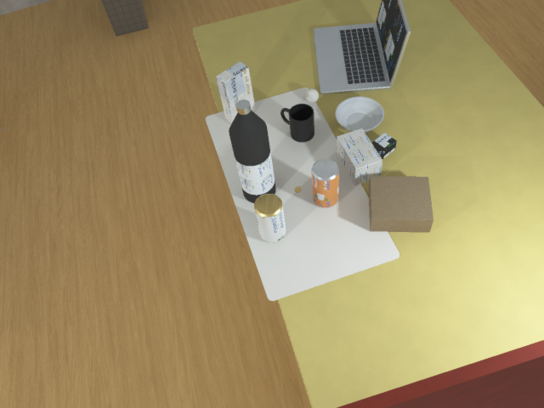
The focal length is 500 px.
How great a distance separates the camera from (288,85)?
1553 mm

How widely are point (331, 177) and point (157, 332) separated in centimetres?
95.3

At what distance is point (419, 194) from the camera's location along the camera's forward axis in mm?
1204

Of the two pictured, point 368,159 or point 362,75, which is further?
point 362,75

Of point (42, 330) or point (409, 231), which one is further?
point (42, 330)

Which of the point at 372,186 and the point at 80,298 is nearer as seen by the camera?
the point at 372,186

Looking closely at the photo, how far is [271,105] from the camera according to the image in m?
1.506

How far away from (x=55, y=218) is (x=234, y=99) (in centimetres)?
112.1

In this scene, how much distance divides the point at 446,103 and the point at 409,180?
0.362 meters

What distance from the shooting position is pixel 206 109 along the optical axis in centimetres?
239.0

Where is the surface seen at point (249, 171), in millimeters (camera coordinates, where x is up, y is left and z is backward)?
(78, 54, -1192)

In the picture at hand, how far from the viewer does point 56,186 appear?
7.211 ft

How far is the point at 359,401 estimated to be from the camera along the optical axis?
0.689 m

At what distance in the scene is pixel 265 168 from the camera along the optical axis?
1.202m

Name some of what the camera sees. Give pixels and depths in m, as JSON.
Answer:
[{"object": "bottle", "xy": [252, 152], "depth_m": 1.137}, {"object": "can", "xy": [325, 183], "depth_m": 1.186}, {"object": "box", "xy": [384, 145], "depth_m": 1.332}]

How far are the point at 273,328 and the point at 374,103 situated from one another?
0.834 meters

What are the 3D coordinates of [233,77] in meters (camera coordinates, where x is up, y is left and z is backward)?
(0.340, 0.104, -1.346)

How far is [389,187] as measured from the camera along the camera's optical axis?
1.224 metres
